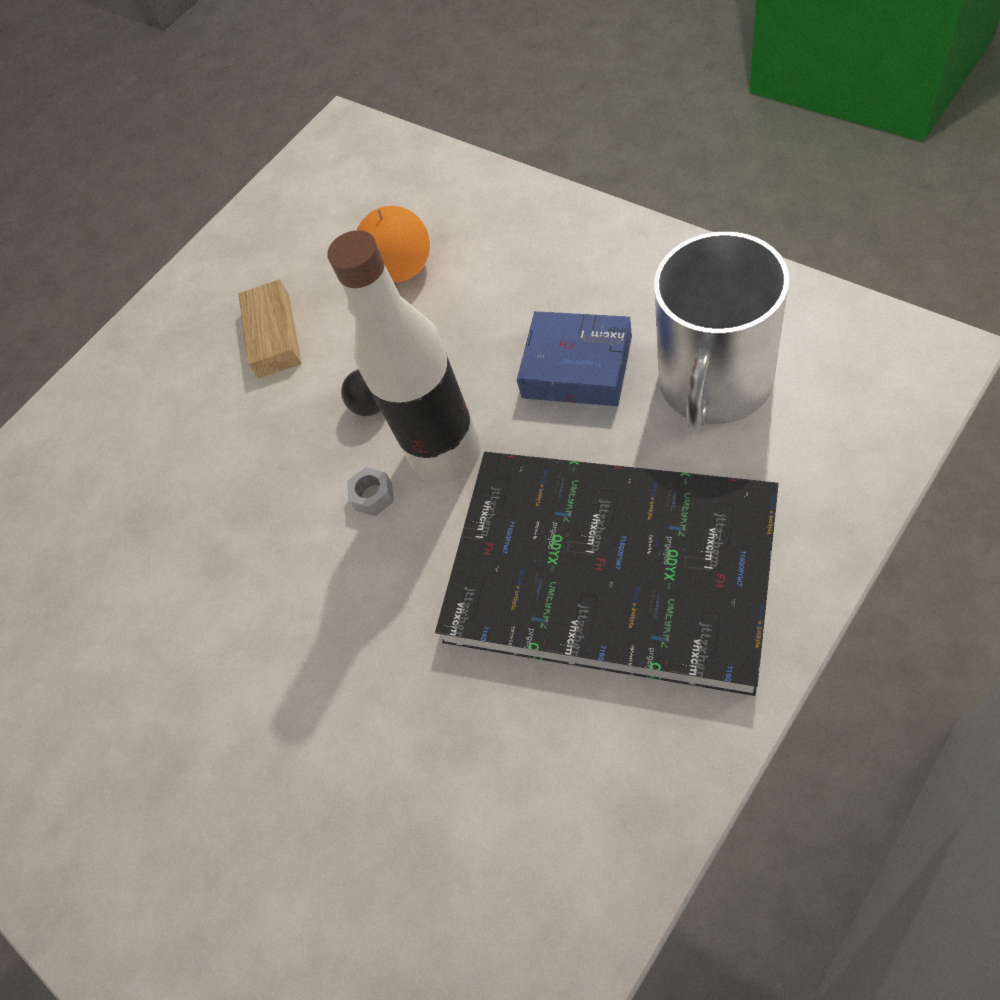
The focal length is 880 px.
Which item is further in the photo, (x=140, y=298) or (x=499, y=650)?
(x=140, y=298)

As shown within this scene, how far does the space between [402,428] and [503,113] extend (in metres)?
1.785

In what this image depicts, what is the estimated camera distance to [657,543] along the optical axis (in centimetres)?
62.2

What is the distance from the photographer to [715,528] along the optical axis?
61.9 centimetres

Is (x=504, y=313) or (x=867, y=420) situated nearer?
(x=867, y=420)

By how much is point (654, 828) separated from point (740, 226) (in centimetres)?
158.3

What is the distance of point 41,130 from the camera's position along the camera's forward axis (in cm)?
250.7

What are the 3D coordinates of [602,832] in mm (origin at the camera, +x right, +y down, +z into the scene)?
(65, 211, 560)

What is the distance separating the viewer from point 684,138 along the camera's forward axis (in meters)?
2.019

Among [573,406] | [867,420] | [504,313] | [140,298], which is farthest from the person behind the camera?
[140,298]

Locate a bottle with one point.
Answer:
[405,365]

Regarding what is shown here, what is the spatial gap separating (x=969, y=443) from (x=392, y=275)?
3.909 ft

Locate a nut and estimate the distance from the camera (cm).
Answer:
(366, 482), 71.0 cm

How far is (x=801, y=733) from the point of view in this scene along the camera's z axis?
1.364m

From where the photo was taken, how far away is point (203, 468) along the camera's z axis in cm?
75.7

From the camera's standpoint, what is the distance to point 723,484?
2.080ft

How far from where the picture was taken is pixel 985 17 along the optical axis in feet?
5.951

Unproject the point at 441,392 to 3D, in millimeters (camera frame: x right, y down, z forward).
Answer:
(-41, -75, 616)

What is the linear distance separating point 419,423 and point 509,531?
4.05 inches
